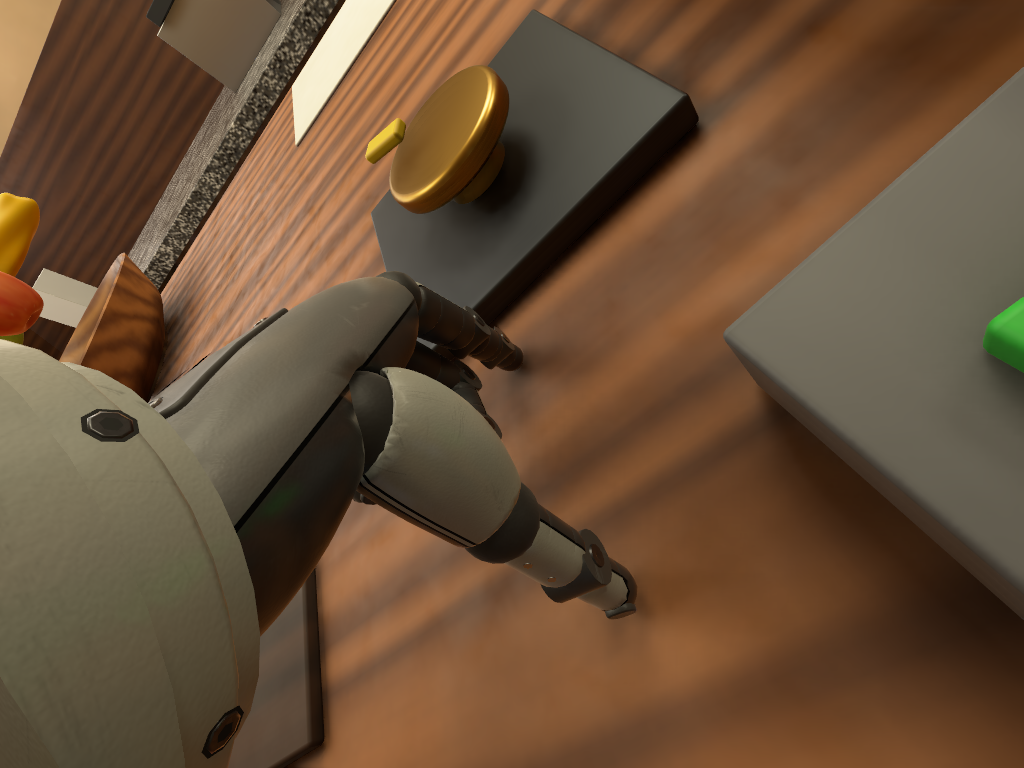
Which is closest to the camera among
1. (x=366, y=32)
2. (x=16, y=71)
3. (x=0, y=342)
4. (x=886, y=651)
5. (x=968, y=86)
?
(x=0, y=342)

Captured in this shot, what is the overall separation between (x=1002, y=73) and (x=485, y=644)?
22.1cm

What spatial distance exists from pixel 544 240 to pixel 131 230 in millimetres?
2660

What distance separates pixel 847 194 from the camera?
12.8 cm

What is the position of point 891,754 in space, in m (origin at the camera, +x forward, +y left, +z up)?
(0.088, -0.075, -0.073)

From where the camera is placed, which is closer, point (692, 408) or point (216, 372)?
point (216, 372)

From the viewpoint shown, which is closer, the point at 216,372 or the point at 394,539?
the point at 216,372

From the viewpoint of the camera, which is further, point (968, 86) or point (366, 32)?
point (366, 32)

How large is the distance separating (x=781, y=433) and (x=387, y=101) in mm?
442

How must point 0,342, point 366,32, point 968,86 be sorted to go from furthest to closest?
point 366,32
point 968,86
point 0,342

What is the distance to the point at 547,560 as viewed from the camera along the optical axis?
100mm

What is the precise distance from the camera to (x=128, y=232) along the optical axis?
2.06 m

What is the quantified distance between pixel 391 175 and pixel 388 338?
179mm

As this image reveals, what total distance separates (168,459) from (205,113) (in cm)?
245.6

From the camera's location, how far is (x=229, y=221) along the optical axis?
0.71m

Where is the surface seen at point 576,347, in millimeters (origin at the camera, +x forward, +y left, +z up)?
(173, -25, 14)

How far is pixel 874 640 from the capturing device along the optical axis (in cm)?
9.5

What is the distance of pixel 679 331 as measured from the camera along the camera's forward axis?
0.15 metres

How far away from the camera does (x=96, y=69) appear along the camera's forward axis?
1651 mm

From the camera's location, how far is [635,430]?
5.75 inches

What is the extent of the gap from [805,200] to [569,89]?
0.415 feet

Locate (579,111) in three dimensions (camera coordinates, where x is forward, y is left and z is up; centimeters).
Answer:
(19.8, -3.0, 12.1)

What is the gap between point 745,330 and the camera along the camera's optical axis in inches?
3.89
